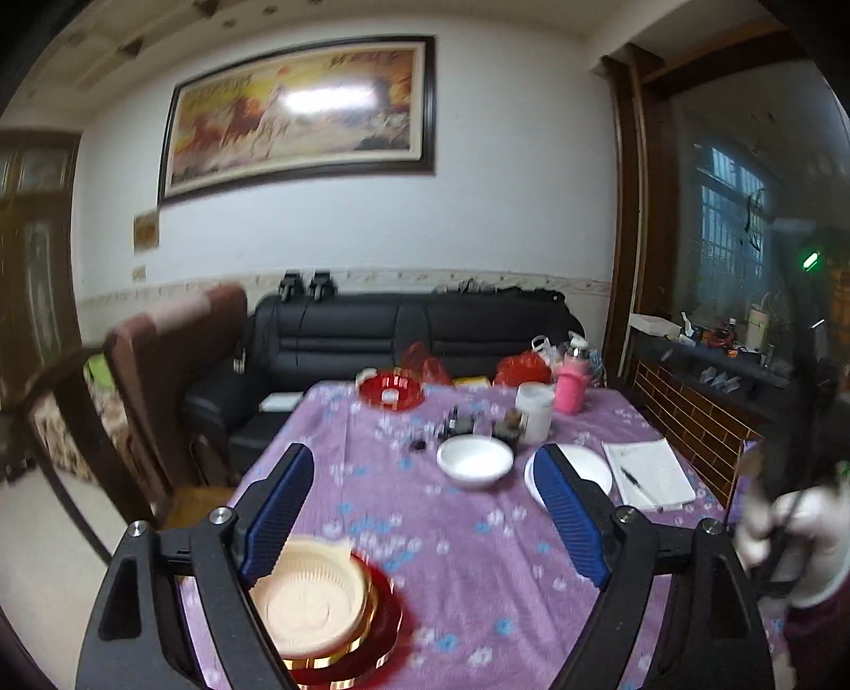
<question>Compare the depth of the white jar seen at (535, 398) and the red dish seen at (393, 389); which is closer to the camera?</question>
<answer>the white jar</answer>
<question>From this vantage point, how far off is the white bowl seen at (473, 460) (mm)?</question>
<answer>586 millimetres</answer>
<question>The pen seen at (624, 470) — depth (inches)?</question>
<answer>21.0 inches</answer>
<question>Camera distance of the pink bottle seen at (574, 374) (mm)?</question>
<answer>732 millimetres</answer>
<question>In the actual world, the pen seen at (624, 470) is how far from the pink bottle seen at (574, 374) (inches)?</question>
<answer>10.7 inches</answer>
